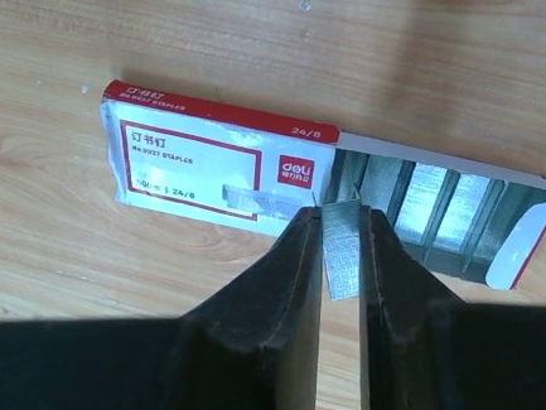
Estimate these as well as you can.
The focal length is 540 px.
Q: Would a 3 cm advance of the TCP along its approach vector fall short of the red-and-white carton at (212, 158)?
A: no
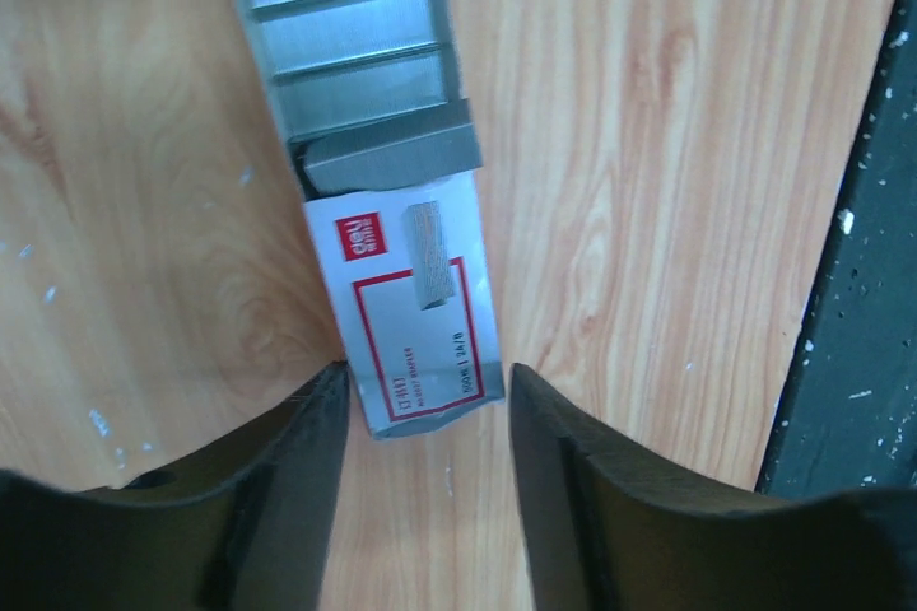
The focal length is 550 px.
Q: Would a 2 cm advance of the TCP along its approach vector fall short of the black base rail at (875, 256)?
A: yes
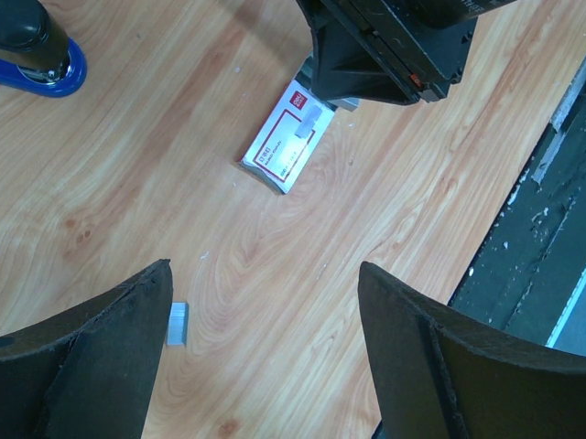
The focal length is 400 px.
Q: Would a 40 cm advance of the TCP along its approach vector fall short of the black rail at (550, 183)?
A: no
